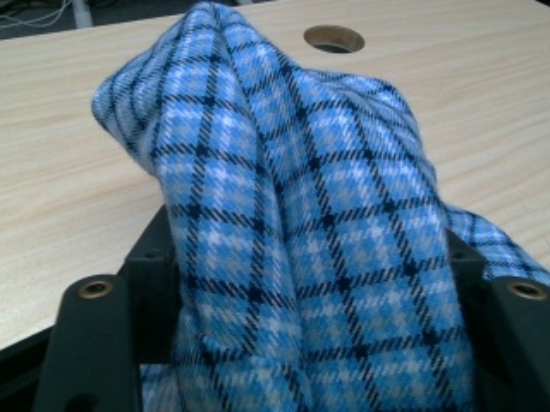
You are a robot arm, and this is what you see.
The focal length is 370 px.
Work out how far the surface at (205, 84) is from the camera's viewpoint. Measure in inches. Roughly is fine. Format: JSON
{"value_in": 3}
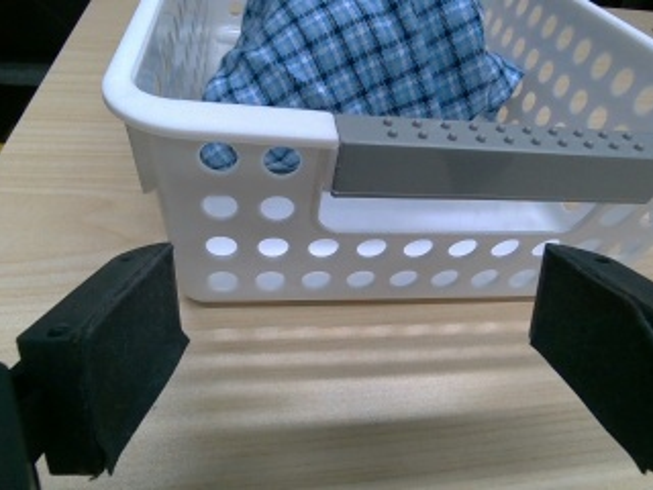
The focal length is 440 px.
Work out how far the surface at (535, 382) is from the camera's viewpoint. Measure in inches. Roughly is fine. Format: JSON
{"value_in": 6}
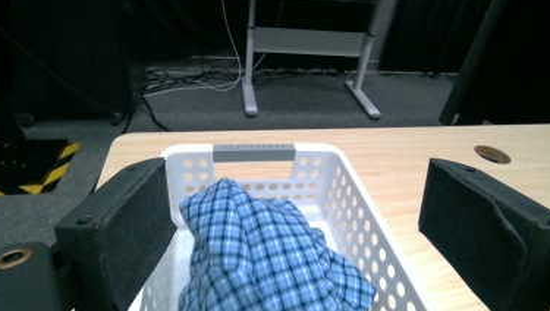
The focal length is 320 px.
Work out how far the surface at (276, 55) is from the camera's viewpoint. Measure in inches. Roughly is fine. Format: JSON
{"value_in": 91}
